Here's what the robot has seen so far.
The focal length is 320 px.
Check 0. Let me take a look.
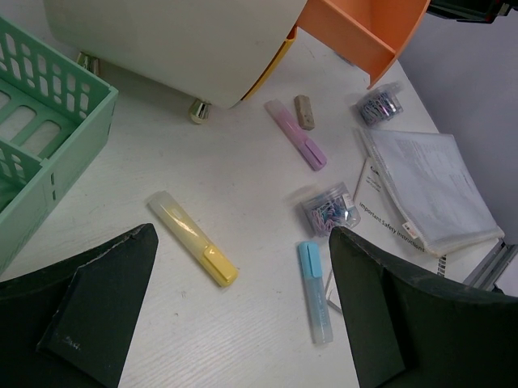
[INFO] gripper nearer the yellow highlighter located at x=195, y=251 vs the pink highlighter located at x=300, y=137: the yellow highlighter
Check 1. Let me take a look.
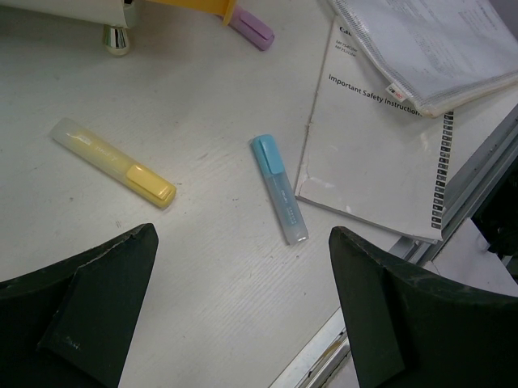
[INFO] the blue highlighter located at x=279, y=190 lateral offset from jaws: 3.1 centimetres right
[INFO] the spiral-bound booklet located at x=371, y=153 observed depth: 37.5 centimetres
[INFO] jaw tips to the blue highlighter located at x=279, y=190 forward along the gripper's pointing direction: 12.9 centimetres
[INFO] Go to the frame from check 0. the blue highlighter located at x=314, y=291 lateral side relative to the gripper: right
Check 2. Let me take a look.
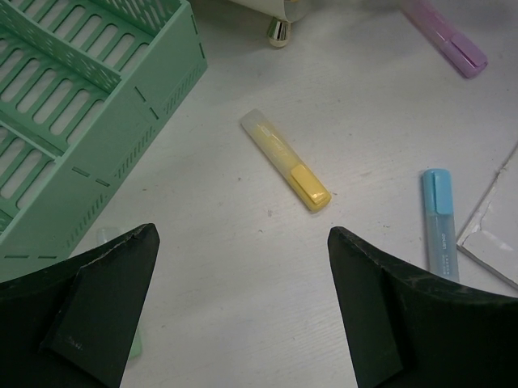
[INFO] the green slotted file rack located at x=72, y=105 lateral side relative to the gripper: left
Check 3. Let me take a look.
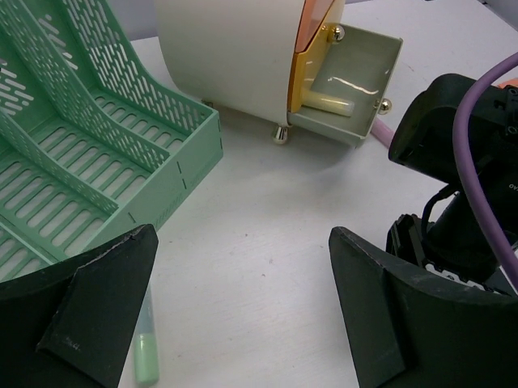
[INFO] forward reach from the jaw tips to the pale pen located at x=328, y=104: 31.5 centimetres
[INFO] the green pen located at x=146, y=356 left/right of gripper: left
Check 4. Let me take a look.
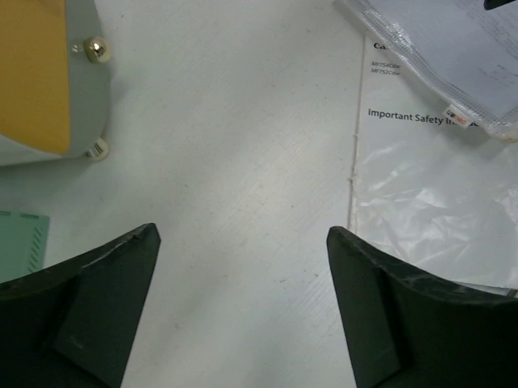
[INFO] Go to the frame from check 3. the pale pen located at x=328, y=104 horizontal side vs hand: right
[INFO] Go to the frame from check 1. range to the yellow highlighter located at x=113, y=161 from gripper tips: 18.2 centimetres
